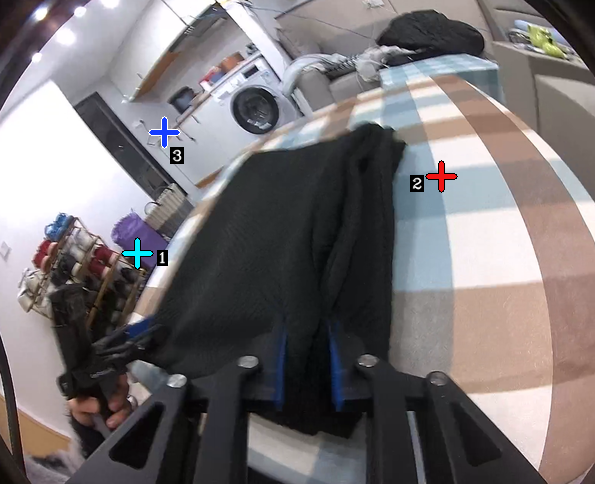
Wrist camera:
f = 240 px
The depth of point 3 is 2.66m.
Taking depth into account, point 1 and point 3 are 2.21m apart.
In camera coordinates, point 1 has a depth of 1.39m.
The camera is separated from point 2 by 0.18m.
